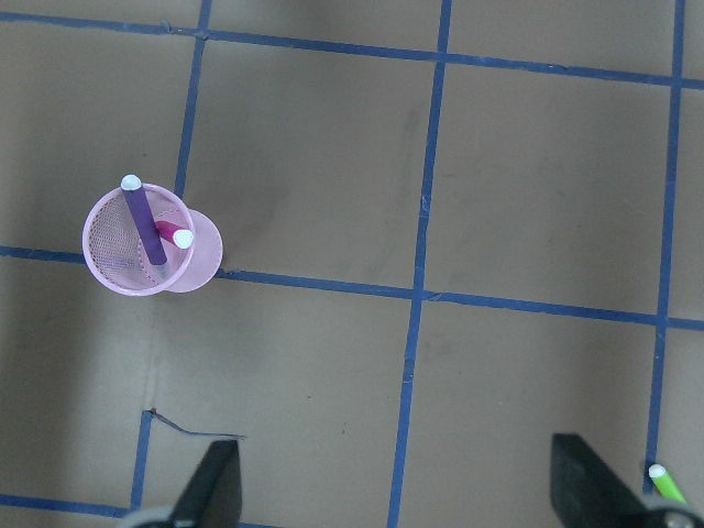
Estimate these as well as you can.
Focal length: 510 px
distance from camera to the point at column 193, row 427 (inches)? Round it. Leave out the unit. 19
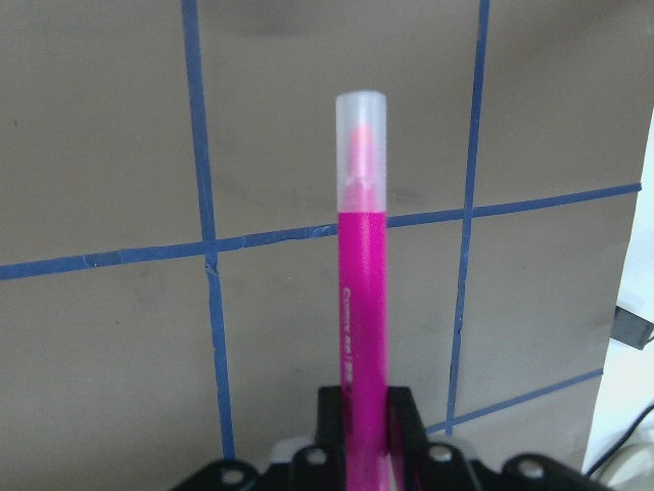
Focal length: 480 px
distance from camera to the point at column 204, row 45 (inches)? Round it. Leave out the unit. 12
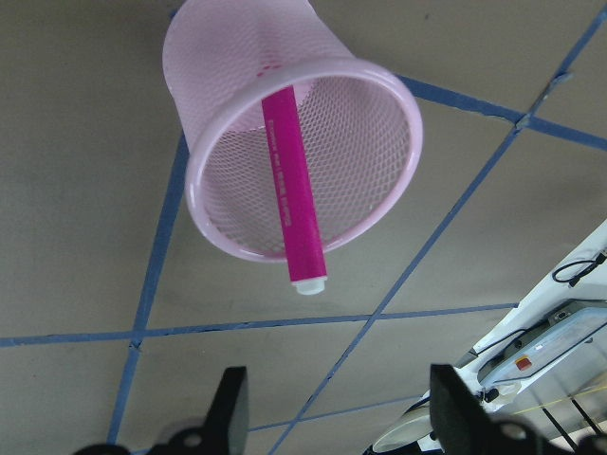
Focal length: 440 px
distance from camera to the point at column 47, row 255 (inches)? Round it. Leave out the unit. 10
